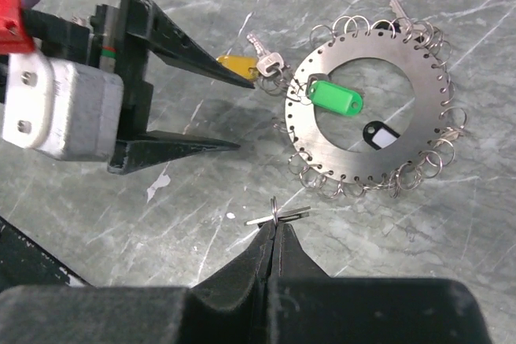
Hey, how wide's the green tag? [cm] Leave out the unit.

2.3

What's the depth of the silver key near [270, 64] in this frame? [cm] Leave out the unit.

32.2

Please report the distance between the lens and the green tag. [cm] Leave out the unit.

30.3

Along whichever side is longest, how long is the green tag? [cm] Leave out the unit.

4.9

